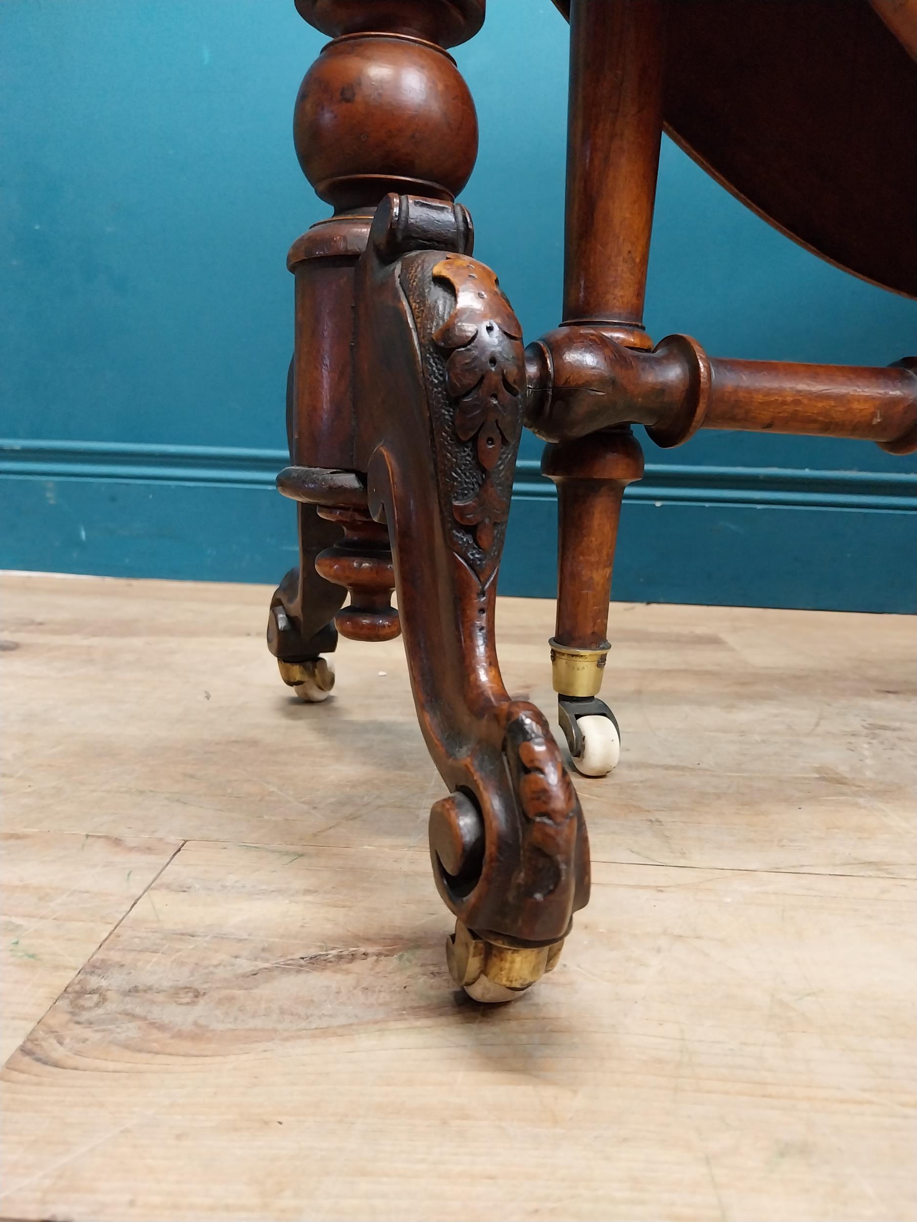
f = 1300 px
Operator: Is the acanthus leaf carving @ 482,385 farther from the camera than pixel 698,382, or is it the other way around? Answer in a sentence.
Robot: In terms of distance to the camera, between the acanthus leaf carving @ 482,385 and pixel 698,382 the larger belongs to pixel 698,382.
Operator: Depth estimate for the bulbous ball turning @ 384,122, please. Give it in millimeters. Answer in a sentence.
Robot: Seen from the camera, the bulbous ball turning @ 384,122 lies at a depth of 648 millimeters.
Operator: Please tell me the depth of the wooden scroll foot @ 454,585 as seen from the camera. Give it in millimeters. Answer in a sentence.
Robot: In this image, the depth of the wooden scroll foot @ 454,585 is roughly 551 millimeters.
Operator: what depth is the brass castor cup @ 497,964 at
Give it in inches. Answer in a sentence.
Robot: Seen from the camera, the brass castor cup @ 497,964 lies at a depth of 19.8 inches.
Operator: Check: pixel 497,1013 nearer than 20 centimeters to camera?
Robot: no
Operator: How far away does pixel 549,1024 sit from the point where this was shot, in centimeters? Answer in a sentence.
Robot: Pixel 549,1024 has a depth from the camera of 52.5 centimeters.
